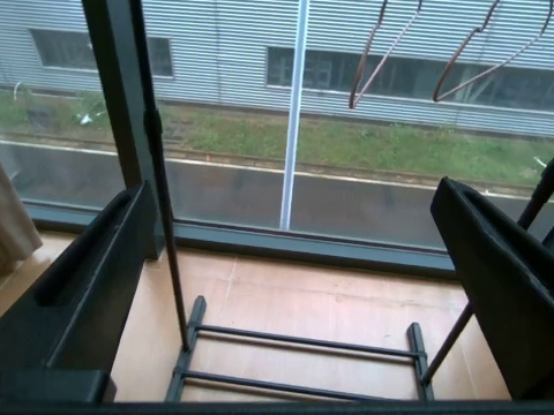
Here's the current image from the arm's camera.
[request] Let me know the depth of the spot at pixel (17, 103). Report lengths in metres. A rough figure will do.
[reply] 1.28 m.
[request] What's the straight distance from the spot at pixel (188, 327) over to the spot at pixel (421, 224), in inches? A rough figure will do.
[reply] 35 in.
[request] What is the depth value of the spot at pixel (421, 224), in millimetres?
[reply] 1390 mm.
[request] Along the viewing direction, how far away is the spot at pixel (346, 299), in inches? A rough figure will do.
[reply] 53 in.
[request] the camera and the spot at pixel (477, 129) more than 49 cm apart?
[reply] Yep.
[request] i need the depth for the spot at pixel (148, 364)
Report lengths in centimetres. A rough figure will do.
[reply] 112 cm.
